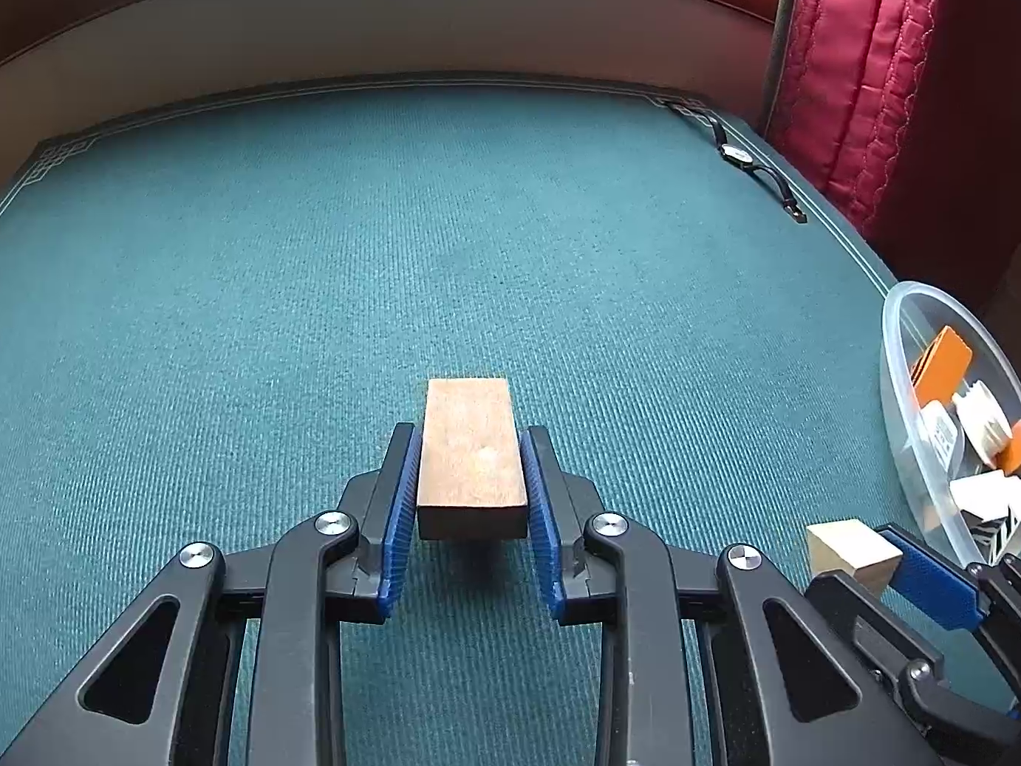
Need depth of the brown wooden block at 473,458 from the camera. 112 millimeters
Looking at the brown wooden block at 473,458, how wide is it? 26 millimeters
